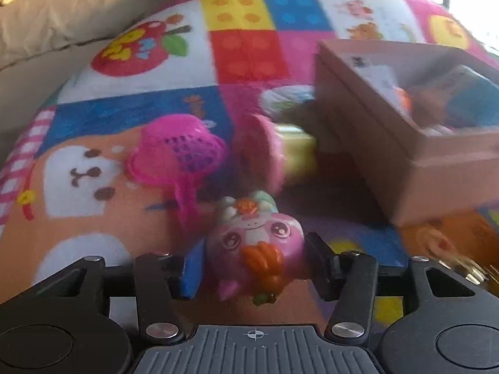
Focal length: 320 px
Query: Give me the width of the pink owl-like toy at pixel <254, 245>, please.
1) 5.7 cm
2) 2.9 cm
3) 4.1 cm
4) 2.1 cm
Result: 3) 4.1 cm
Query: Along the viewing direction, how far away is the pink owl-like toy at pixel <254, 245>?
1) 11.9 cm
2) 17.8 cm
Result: 1) 11.9 cm
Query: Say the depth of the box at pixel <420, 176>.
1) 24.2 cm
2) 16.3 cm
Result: 2) 16.3 cm
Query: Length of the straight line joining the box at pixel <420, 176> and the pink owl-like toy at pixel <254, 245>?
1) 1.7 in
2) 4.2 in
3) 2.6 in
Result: 2) 4.2 in
